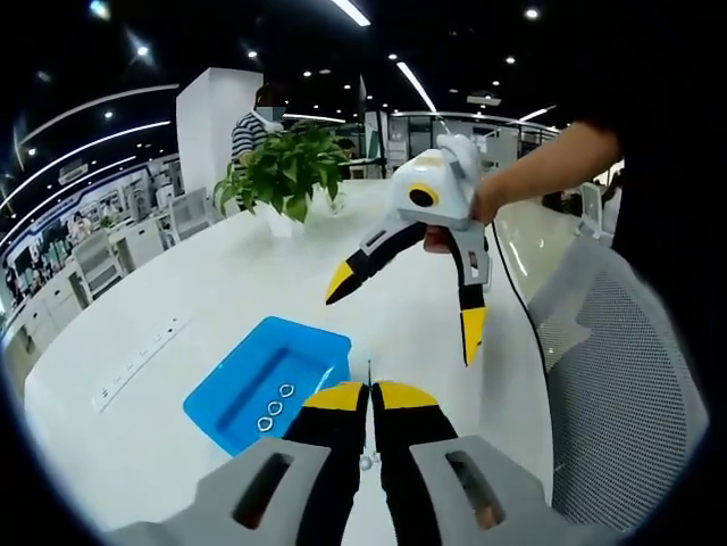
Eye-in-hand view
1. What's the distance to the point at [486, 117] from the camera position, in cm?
roughly 462.9 centimetres
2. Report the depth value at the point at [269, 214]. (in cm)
roughly 67.0 centimetres
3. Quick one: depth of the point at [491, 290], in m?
roughly 0.400 metres
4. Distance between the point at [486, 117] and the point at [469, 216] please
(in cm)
roughly 661.4 centimetres
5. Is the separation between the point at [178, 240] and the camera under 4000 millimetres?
yes
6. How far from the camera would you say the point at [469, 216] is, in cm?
roughly 20.6 centimetres
